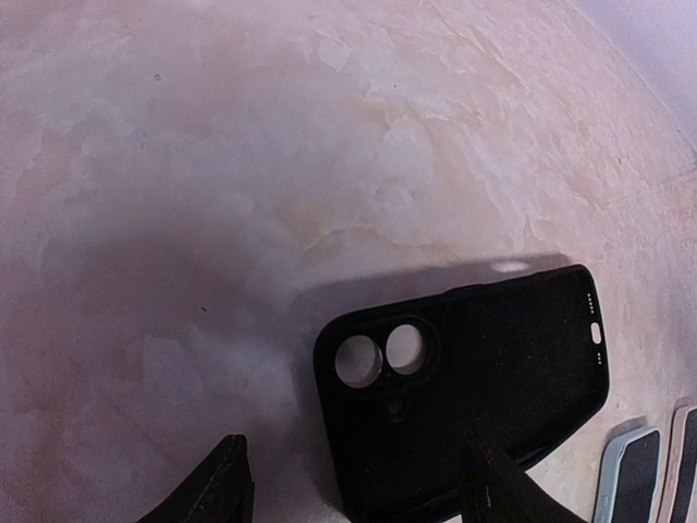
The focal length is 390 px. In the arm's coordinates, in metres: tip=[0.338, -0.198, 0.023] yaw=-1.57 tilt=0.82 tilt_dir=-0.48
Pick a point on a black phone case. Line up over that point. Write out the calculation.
Black phone case: pixel (514, 371)
Going straight down, the gripper lands at: (335, 444)
Error right in the picture ~ 0.076 m
Error up in the picture ~ 0.017 m
Picture right, in the arm's axes = (cos(yaw), sin(yaw)) = (cos(-1.57), sin(-1.57)) = (0.001, -1.000)
Picture up, in the arm's axes = (-sin(yaw), cos(yaw)) = (1.000, 0.001)
Move = error right * picture right + error up * picture up = 0.076 * (0.001, -1.000) + 0.017 * (1.000, 0.001) = (0.017, -0.076) m
Target = tip + move = (0.338, -0.198) + (0.017, -0.076) = (0.355, -0.274) m
Length of the move = sqrt(0.017**2 + (-0.076)**2) = 0.078 m
Lined up already (within 0.02 m)? 0.078 >= 0.02, so no
